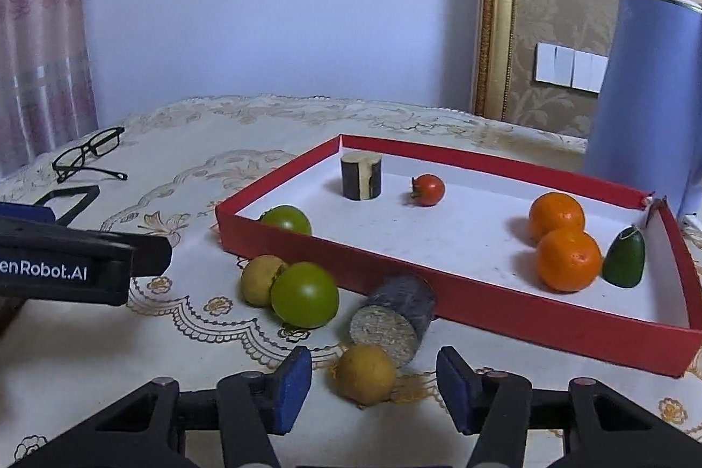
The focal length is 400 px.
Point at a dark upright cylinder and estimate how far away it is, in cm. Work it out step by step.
Position in the image: (361, 175)
Opposite edges: (341, 175), (381, 176)
Size in the image = √((381 - 341)² + (176 - 175)²) = 40 px
True size ≈ 3.3 cm
Depth = focal length × true size / size in the image = 400 × 3.3 / 40 = 33.0 cm
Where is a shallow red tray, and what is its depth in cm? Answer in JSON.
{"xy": [513, 317], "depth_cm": 19.8}
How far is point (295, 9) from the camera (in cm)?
87.1
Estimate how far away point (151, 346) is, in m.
0.197
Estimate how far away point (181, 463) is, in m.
0.054
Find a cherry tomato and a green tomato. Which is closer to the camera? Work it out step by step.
Cherry tomato: pixel (427, 188), depth ≈ 32.0 cm
Green tomato: pixel (286, 220), depth ≈ 25.5 cm
Depths: 25.5 < 32.0
Closer: green tomato
